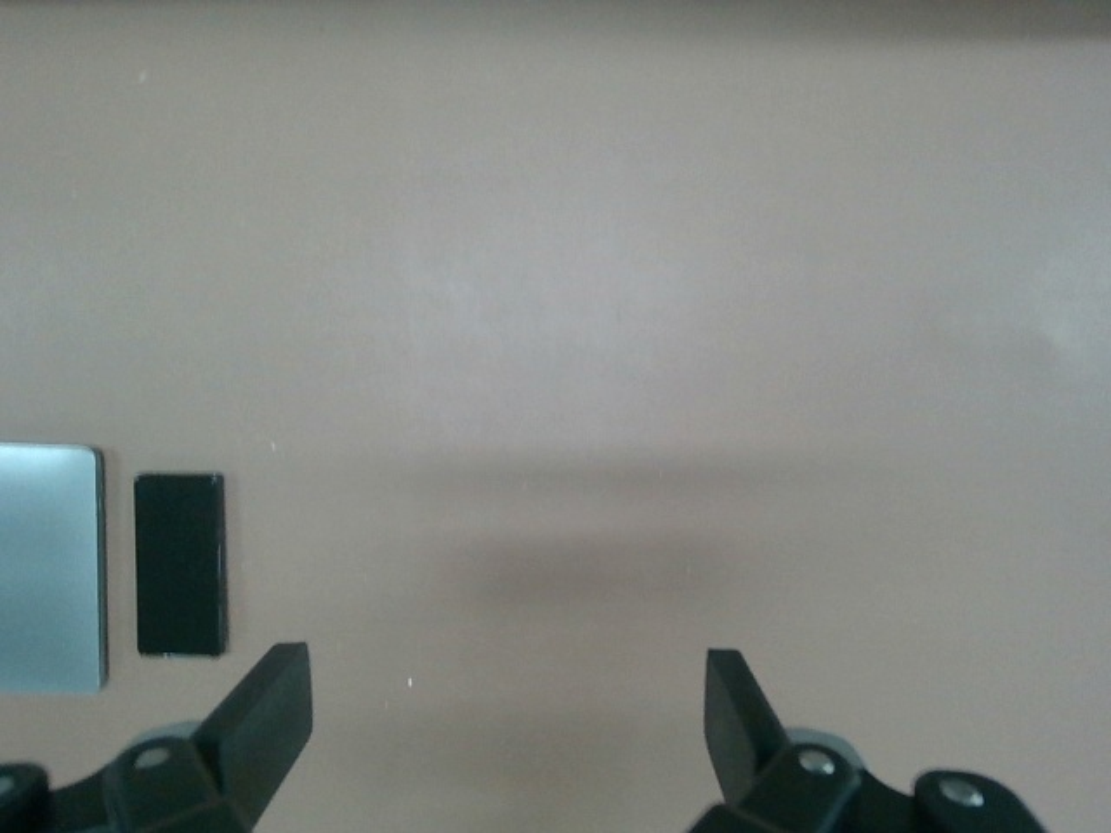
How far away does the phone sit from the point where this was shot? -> Approximately 22.0 inches.
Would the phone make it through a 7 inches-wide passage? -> yes
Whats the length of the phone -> It's 6.1 inches long.
